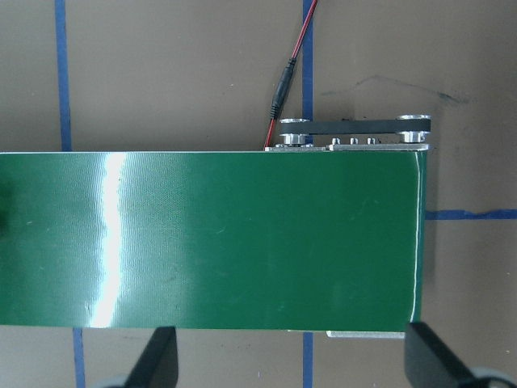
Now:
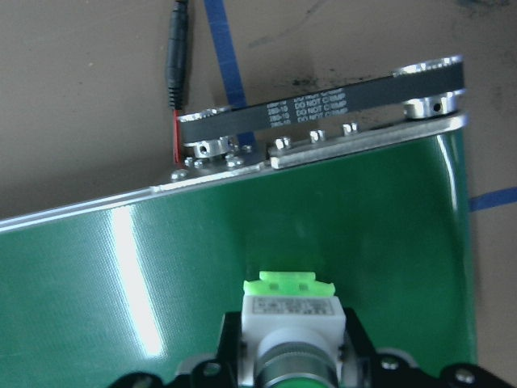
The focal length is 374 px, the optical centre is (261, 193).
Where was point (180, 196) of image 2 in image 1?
[280, 154]
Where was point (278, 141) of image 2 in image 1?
[334, 139]
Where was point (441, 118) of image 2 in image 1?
[417, 143]
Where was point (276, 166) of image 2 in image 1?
[332, 149]
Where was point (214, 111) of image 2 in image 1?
[300, 120]
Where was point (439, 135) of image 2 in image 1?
[415, 152]
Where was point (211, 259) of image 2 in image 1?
[285, 193]
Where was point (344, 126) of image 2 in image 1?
[368, 139]
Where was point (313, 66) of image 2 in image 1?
[354, 113]
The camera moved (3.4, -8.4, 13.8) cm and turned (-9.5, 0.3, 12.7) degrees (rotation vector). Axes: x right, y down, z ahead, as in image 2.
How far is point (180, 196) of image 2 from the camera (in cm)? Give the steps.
Match in image 1: (280, 154)
Lens distortion: small
With the camera's turn undone = (280, 154) rotated by (9.5, -0.3, -12.7) degrees = (262, 87)
Disparity in y = 87 - 196 = -109 px
Pixels from centre = 87 - 193 = -106 px
Depth = (focal length * move down - pixels from centre * move ahead) / disparity = (374 * (-8.4) - (-106) * 13.8) / (-109) = (-3141.6 - (-1462.8)) / (-109) = -1678.8 / (-109) = 15.4 cm
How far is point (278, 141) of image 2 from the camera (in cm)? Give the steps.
Match in image 1: (334, 139)
Lens distortion: small
With the camera's turn undone = (334, 139) rotated by (9.5, -0.3, -12.7) degrees = (314, 59)
Disparity in y = 59 - 141 = -82 px
Pixels from centre = 59 - 193 = -134 px
Depth = (focal length * move down - pixels from centre * move ahead) / disparity = (374 * (-8.4) - (-134) * 13.8) / (-82) = (-3141.6 - (-1849.2)) / (-82) = -1292.4 / (-82) = 15.8 cm
